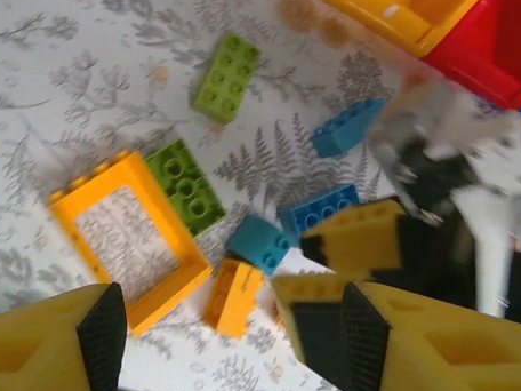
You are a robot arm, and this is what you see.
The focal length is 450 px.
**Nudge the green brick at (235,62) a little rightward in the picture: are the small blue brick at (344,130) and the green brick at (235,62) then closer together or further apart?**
Closer together

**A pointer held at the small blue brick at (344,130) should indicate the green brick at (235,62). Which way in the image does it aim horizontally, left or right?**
Left

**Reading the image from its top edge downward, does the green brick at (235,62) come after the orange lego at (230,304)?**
No

